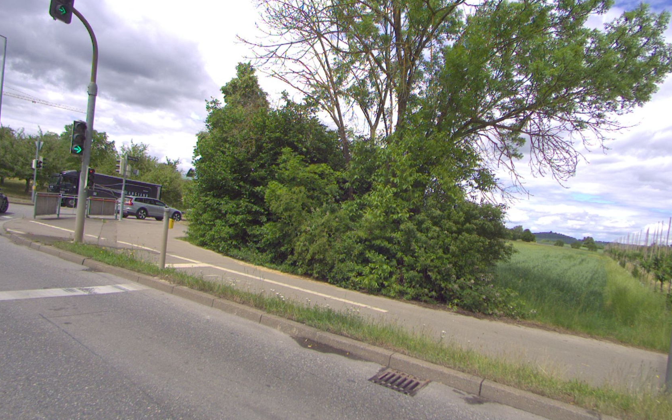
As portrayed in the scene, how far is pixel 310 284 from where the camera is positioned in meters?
10.5

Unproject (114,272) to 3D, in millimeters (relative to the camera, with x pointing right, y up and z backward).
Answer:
(-4201, -1145, -7582)

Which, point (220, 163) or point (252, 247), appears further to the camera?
point (220, 163)

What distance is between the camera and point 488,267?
419 inches

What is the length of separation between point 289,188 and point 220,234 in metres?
3.37

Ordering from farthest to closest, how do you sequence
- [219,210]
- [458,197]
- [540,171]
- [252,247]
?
[219,210]
[252,247]
[458,197]
[540,171]

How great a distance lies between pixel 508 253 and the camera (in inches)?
431

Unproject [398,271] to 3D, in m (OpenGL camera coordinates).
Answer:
(1.74, -1.65, -10.90)

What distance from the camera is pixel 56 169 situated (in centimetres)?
4525

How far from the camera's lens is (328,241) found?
37.6 feet

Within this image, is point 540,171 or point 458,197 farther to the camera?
point 458,197

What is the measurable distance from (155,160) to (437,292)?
52581mm

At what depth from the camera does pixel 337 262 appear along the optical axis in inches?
437

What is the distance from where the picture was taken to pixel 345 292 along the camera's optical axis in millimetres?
10192

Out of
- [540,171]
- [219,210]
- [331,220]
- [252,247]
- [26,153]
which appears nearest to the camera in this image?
[540,171]

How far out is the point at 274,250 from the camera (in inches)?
516

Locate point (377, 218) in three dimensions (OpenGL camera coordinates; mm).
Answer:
(1140, -232, -10813)

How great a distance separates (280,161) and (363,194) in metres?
3.08

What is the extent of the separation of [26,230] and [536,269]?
24.2 m

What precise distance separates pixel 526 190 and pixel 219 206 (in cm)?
1012

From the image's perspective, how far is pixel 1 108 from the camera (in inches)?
1054

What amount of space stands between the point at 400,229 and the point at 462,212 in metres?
1.80

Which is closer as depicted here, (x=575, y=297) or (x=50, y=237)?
(x=50, y=237)
